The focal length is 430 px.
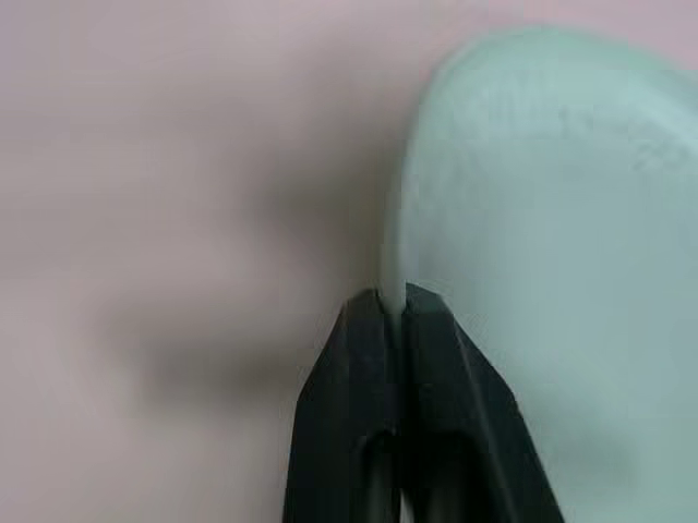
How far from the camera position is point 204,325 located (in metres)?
0.101

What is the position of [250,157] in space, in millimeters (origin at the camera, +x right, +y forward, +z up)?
(-27, 118, 29)

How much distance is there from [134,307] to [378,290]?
5.6 centimetres

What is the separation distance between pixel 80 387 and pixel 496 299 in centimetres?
10.5

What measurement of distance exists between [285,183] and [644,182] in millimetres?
132

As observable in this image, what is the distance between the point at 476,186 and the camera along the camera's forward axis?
4.96 inches

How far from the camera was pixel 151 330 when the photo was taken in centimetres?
9.9

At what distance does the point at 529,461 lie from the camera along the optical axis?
0.058 meters

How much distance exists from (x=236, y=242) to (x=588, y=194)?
0.116 metres

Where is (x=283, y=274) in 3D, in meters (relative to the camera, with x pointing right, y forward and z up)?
(-0.017, 0.109, -0.003)

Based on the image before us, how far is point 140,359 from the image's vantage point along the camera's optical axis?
0.099m

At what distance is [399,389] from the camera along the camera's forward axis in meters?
0.070

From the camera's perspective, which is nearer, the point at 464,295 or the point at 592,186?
the point at 464,295

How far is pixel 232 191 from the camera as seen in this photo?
11.4 centimetres

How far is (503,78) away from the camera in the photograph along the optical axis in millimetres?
143

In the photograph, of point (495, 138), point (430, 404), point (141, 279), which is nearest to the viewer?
point (430, 404)

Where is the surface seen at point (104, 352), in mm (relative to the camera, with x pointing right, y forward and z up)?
(-56, 98, -20)

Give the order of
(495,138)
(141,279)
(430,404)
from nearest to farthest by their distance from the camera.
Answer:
(430,404) < (141,279) < (495,138)

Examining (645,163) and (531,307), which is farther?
(645,163)

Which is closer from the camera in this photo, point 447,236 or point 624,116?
point 447,236

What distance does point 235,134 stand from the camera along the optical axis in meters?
0.119

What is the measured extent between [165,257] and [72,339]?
0.088 ft

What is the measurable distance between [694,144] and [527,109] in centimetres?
8.4
